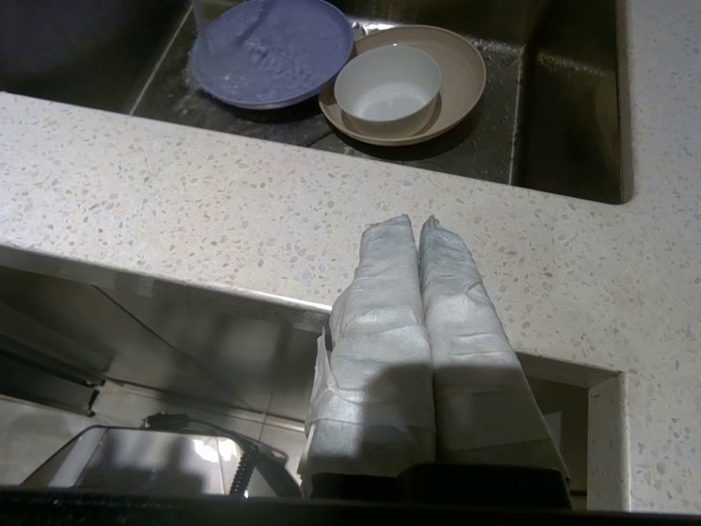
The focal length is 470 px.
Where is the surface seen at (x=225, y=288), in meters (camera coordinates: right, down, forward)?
(-0.062, 0.012, 0.238)

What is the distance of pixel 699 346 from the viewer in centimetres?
21.8

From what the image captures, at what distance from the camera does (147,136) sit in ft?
0.914

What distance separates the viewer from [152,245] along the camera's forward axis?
0.816 feet

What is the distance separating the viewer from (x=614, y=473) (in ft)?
0.664

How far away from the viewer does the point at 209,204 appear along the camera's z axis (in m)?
0.260

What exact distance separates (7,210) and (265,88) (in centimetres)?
35.8

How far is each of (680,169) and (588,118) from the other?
97 millimetres

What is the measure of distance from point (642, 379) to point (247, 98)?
1.602 feet

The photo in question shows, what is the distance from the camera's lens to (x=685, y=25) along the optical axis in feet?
1.069

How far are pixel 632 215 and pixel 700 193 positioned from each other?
46mm

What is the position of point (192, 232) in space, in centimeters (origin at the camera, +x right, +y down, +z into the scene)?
(-8.3, -1.6, 25.2)

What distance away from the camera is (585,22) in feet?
1.316

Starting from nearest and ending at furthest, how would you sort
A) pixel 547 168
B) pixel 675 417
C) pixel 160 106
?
1. pixel 675 417
2. pixel 547 168
3. pixel 160 106

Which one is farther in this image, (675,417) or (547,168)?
(547,168)

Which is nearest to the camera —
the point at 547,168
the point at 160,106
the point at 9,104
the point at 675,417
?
the point at 675,417

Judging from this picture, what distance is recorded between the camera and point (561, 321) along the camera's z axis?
0.739 feet

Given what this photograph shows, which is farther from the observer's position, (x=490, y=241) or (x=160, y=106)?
(x=160, y=106)

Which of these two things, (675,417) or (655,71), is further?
(655,71)

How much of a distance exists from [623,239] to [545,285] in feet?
0.178

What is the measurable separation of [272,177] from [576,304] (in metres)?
0.175

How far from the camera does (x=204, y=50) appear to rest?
23.03 inches

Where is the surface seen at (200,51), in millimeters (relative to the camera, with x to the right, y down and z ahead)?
(-183, -259, 584)
